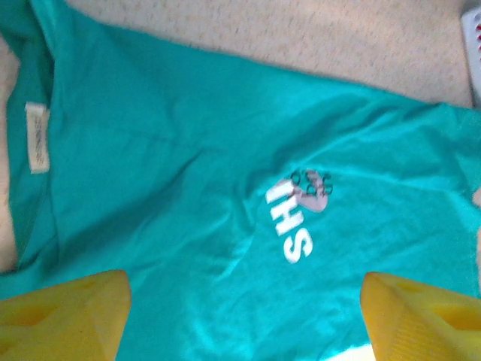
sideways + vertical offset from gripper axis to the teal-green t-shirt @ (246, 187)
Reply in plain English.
In the end effector's frame, pointing the fingers straight at the teal-green t-shirt @ (246, 187) calls for a shift of 0.1 cm right and 5.1 cm down.

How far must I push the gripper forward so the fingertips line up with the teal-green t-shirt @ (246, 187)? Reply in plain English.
The teal-green t-shirt lies ahead of the gripper tips, along the gripper axis, by 16.0 cm.

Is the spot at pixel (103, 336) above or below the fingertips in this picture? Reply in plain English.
In the picture, the spot at pixel (103, 336) is below the fingertips.

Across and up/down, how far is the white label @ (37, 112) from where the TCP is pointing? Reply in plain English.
The lateral and vertical move bringing the gripper in line with the white label is 14.1 cm left and 2.4 cm up.

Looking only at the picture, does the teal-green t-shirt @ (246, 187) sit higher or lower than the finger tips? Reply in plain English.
In the picture, the teal-green t-shirt @ (246, 187) appears higher than the finger tips.

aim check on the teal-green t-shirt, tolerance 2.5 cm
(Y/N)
N

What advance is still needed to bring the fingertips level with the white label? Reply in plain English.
The forward distance from the fingertips along the gripper's pointing direction to the white label is 12.6 cm.

